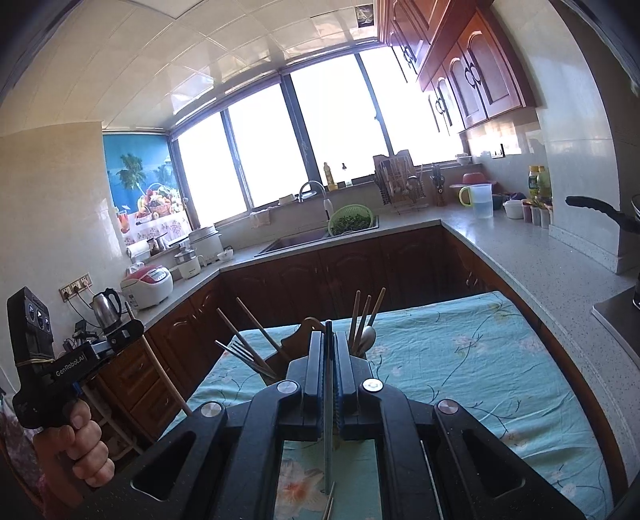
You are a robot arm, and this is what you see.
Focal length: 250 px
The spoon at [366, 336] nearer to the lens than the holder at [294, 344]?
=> Yes
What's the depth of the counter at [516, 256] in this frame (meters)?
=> 0.550 m
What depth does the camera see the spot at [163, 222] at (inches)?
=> 71.6 in
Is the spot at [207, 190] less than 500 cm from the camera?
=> Yes
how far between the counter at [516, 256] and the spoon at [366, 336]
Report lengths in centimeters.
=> 58.5 cm
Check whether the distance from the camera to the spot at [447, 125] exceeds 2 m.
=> No
